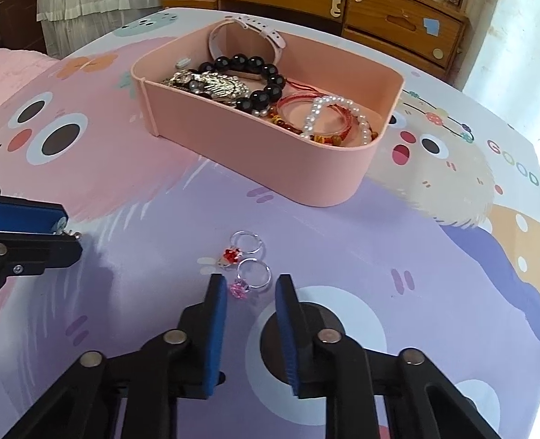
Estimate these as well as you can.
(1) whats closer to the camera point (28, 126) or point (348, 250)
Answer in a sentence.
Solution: I'd say point (348, 250).
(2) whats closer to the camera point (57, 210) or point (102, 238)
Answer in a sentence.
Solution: I'd say point (57, 210).
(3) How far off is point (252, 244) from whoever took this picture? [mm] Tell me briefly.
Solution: Close to 146 mm.
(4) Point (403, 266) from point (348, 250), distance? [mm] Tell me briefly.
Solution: Somewhere around 35 mm.
